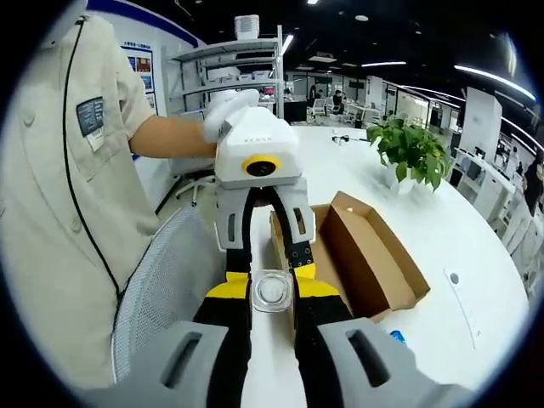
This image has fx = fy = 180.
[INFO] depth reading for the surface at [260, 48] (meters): 1.777
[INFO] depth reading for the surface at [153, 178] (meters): 1.680
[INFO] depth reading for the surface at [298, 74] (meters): 5.344
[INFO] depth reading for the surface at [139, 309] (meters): 0.168
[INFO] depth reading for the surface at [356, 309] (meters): 0.276
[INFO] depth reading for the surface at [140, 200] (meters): 0.248
